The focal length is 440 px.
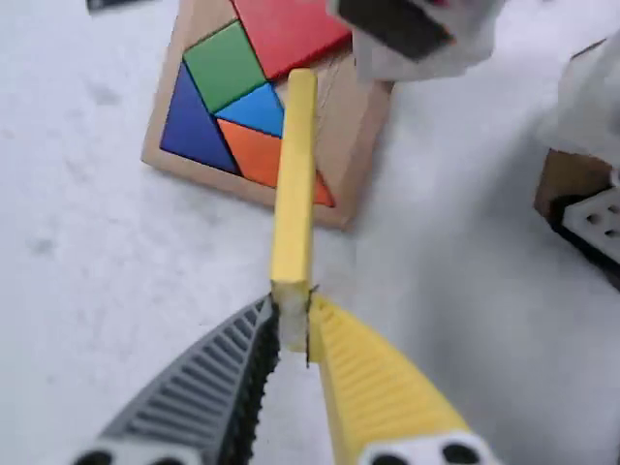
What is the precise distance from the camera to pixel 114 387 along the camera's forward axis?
0.894 feet

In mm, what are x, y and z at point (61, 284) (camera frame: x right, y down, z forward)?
(-155, 32, 275)

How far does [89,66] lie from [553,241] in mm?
270

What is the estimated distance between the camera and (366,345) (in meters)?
0.107

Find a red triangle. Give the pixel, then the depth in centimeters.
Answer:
(287,29), 22.1 centimeters

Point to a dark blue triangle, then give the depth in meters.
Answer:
[192,125], 0.240 meters

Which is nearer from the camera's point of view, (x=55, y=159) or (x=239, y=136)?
(x=239, y=136)

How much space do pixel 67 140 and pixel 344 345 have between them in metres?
0.235

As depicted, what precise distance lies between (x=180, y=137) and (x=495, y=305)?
0.615 feet

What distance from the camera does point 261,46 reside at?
0.226 meters

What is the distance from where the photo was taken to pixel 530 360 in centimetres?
21.6

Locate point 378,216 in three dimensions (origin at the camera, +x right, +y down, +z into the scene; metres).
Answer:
(0.036, -0.009, 0.228)

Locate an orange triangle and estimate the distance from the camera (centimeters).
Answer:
(266, 156), 23.2 centimeters

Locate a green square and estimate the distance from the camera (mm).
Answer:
(224, 65), 234 mm

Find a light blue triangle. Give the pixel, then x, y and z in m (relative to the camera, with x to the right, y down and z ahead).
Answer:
(254, 109), at (-0.029, -0.065, 0.232)

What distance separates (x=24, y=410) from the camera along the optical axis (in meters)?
0.291

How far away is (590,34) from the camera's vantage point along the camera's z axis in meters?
0.200

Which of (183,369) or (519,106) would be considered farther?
(519,106)

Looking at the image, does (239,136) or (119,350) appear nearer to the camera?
(239,136)

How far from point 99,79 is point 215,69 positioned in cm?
7.5

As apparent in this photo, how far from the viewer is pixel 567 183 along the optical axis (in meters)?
0.205

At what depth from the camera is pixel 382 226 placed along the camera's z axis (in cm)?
22.8
